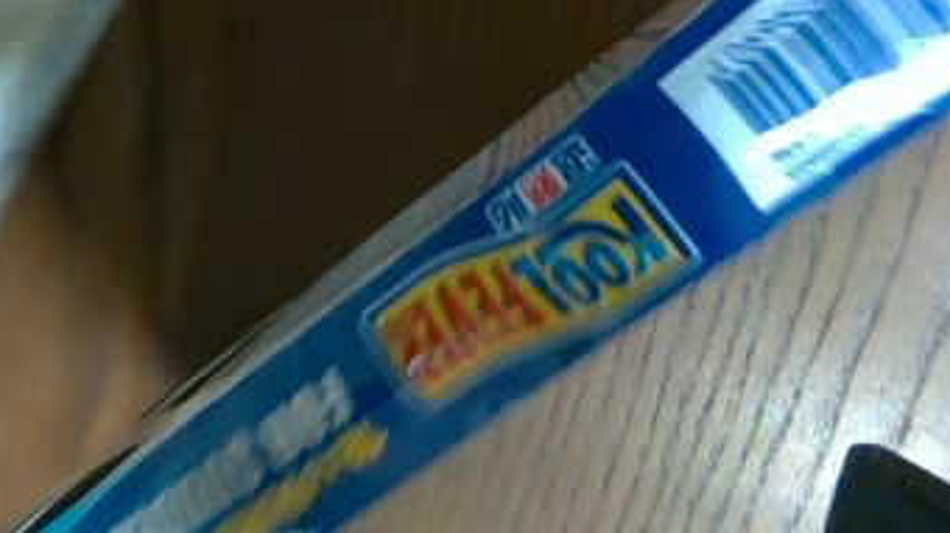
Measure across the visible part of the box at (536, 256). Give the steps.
Physical size ~ 2.5 cm
Opposite edges: (472, 163), (597, 345)
Apparent size = sqrt((597 - 472)**2 + (345 - 163)**2) = 221 px
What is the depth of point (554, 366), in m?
0.098
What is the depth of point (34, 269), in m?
0.223
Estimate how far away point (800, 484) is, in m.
0.199
